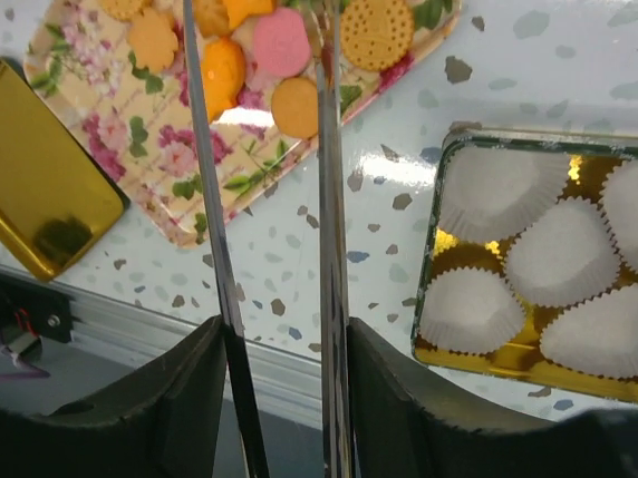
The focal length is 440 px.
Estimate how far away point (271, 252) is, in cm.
39.6
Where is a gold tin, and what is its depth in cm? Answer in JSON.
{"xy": [5, 153], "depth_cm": 43.2}
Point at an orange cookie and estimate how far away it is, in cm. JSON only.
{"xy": [295, 99], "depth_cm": 31.6}
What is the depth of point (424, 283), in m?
0.314
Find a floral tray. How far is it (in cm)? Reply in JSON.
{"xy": [128, 114], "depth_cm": 36.9}
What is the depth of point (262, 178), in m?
0.358
